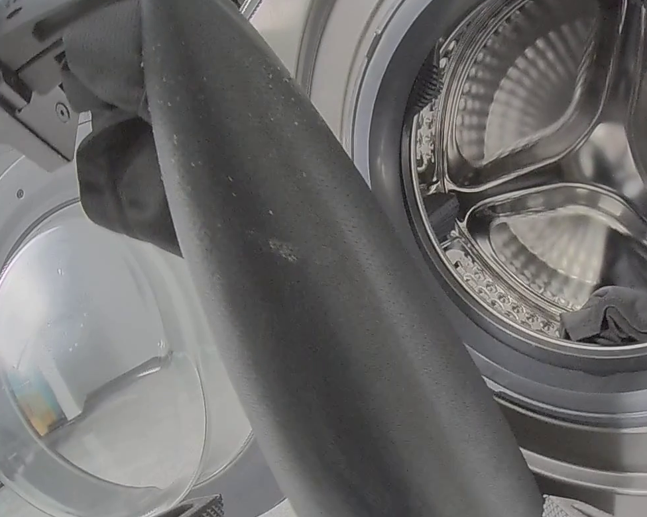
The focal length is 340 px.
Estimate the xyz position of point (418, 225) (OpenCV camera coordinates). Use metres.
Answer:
(0.092, -0.034, 0.331)

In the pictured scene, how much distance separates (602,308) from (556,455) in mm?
139

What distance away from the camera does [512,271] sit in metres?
0.51

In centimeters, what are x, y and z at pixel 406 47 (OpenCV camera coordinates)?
(5.2, -15.0, 22.3)

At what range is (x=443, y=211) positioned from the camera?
1.659ft

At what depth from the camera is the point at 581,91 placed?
342 millimetres

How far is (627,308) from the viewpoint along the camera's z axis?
233mm

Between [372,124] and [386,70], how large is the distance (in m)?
0.04

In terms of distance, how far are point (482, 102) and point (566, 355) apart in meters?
0.39

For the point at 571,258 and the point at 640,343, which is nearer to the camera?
the point at 640,343

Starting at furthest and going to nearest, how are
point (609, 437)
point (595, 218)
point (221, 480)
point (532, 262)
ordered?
1. point (532, 262)
2. point (595, 218)
3. point (221, 480)
4. point (609, 437)

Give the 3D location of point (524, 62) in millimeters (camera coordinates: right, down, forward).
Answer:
(258, -280, 399)

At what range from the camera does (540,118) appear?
1.310 feet

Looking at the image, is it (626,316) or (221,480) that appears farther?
(221,480)

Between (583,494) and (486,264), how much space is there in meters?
0.39

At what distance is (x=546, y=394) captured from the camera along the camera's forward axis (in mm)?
212

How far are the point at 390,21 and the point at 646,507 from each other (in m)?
0.40

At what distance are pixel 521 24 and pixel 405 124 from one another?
0.30 metres

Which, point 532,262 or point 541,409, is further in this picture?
point 532,262

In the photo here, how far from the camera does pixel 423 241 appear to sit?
0.33 meters

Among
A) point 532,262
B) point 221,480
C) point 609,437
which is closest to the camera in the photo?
point 609,437

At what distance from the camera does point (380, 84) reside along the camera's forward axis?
24.0 cm

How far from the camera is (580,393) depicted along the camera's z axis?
19.3 centimetres
